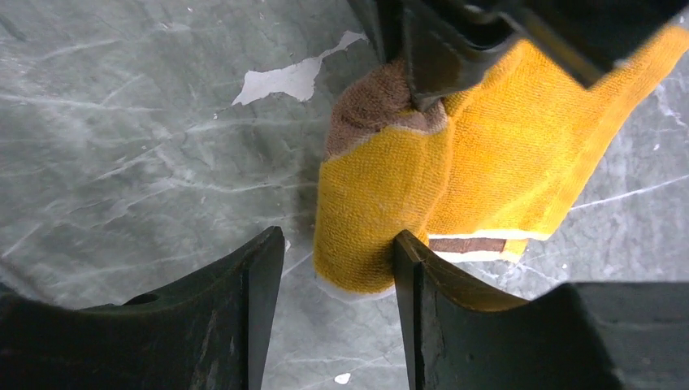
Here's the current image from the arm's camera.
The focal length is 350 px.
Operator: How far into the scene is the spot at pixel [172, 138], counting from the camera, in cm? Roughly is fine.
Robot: 14 cm
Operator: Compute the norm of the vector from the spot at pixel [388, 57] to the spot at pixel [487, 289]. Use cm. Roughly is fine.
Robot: 8 cm
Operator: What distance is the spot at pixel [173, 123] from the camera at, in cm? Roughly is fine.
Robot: 14 cm
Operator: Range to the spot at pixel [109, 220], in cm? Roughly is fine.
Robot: 14 cm
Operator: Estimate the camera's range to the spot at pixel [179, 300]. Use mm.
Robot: 74 mm
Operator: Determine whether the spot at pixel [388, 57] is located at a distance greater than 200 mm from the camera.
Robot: no
